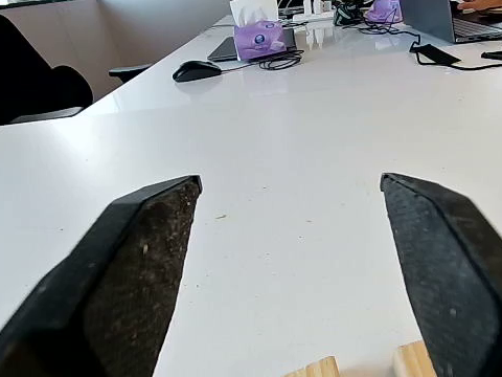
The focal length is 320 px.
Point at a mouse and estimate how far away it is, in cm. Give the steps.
Pixel: (196, 72)
Edges: (174, 73), (217, 66)
Apparent size = sqrt((217 - 174)^2 + (73 - 66)^2) = 44 px
Physical size: about 10.0 cm
Depth = focal length * physical size / apparent size = 320 * 10.0 / 44 = 72.7 cm
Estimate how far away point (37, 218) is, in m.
0.313
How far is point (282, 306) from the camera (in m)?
0.200
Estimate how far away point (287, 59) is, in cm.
79.5
